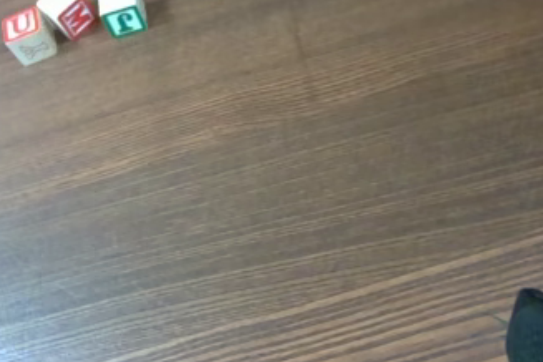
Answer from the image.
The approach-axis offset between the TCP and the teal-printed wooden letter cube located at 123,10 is 34.2 cm.
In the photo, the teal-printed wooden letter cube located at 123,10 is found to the left of the gripper.
